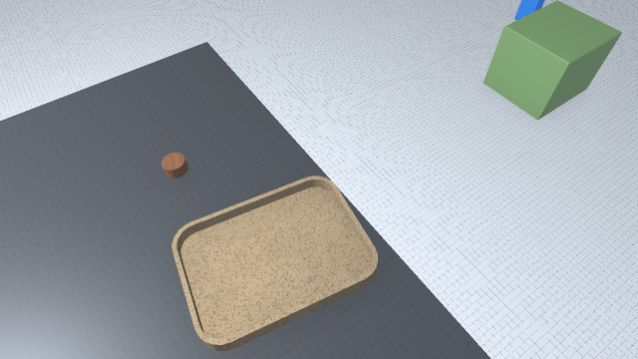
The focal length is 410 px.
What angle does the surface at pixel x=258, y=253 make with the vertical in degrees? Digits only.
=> 90
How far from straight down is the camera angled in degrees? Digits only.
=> 37
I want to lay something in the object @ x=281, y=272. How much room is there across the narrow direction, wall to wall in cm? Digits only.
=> 18.1
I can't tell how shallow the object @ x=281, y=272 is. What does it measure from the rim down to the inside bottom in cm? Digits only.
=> 2.1
